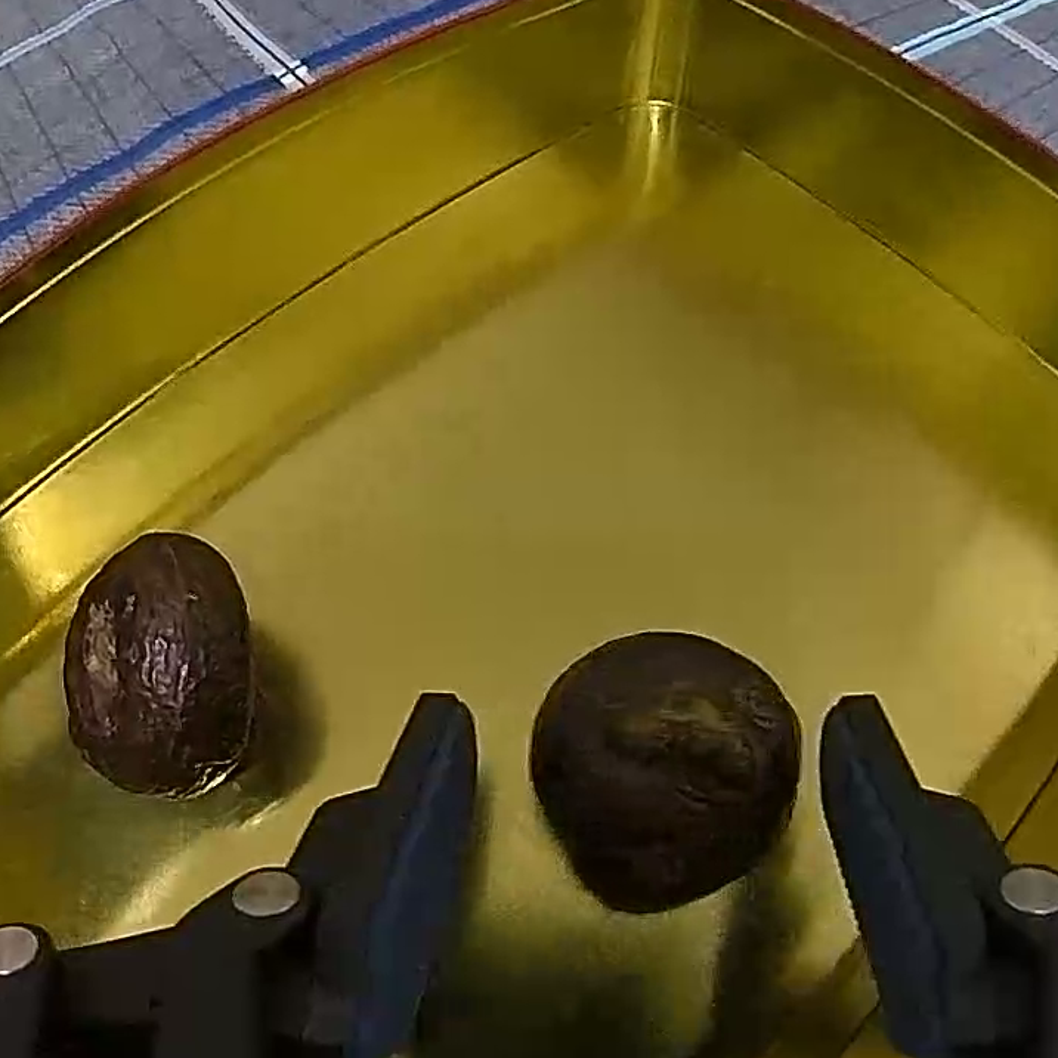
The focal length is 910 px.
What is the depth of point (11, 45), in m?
0.241
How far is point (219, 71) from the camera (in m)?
0.231
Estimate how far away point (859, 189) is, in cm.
20.1
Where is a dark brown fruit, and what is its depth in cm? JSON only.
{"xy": [662, 758], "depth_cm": 11.6}
